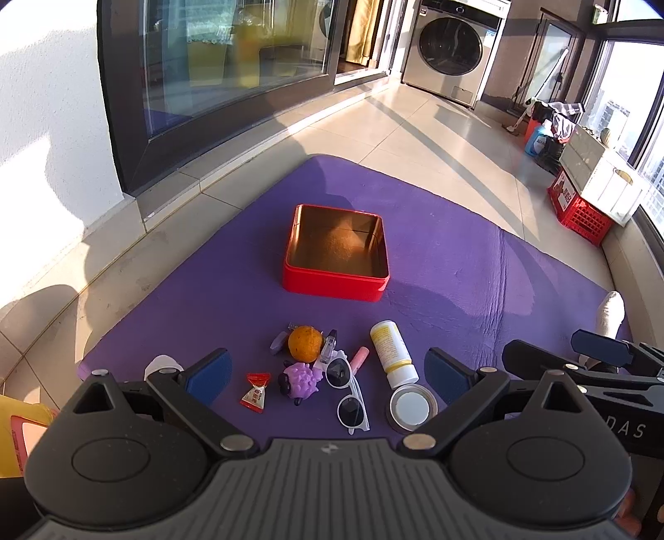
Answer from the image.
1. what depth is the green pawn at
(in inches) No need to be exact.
Not in this picture.
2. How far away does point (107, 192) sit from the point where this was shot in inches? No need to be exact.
20
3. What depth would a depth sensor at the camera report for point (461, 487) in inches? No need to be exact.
2
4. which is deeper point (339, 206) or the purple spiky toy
point (339, 206)
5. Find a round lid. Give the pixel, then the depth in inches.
(412, 408), 17 in
